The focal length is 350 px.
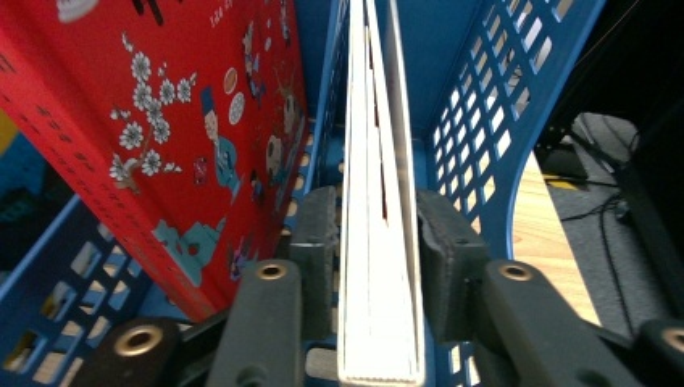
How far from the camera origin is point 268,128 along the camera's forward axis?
0.18 meters

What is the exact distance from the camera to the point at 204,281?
0.426 ft

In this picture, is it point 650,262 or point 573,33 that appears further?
point 650,262

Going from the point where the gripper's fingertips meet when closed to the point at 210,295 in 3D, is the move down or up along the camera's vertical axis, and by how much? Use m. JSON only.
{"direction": "down", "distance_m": 0.033}

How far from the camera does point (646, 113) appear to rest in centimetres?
105.0

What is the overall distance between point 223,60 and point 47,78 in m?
0.07

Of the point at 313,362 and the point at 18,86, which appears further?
the point at 313,362

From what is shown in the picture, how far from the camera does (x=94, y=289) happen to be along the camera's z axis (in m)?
0.19

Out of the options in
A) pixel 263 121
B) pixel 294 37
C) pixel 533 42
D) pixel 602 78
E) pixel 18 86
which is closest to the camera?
pixel 18 86

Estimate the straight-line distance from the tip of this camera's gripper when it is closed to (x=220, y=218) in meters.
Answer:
0.06

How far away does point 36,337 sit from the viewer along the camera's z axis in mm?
173

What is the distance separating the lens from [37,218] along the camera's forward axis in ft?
0.54

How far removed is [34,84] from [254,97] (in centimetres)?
10.2

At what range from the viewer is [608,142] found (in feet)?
4.41

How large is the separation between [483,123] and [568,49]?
6.5 cm

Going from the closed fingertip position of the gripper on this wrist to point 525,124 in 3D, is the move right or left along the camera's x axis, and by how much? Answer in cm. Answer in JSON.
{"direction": "right", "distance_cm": 6.5}

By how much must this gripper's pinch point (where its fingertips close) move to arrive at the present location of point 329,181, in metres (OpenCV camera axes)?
(-0.017, -0.015, 0.148)

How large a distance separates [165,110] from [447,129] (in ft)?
0.65

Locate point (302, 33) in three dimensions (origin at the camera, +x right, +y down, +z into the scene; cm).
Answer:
(-2.7, -11.2, 24.5)

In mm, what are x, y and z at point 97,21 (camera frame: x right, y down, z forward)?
(-51, -36, 73)

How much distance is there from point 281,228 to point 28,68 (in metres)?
0.17

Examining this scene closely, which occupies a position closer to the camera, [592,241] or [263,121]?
[263,121]

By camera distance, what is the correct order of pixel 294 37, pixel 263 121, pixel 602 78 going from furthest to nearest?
pixel 602 78 → pixel 294 37 → pixel 263 121

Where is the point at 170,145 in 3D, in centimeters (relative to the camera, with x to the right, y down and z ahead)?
(-5.0, -1.4, 10.2)

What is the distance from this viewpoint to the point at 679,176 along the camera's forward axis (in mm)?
913

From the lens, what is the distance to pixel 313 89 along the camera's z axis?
279mm
